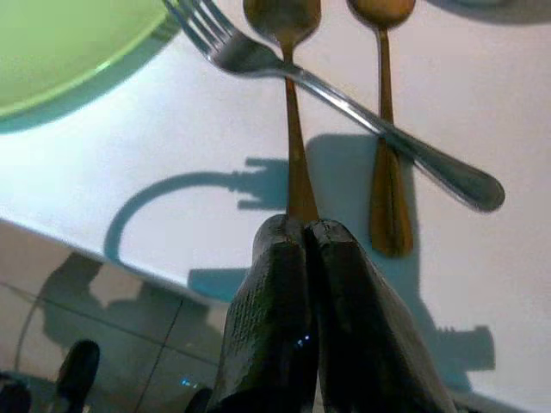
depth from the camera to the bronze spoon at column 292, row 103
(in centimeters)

16.2cm.

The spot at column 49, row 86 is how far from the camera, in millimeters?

143mm.

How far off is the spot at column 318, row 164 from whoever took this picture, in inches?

6.0in.

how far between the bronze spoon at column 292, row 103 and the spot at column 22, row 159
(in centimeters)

11.9cm.

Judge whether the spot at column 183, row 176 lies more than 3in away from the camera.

Yes.

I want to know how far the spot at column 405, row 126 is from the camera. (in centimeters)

16.2cm.

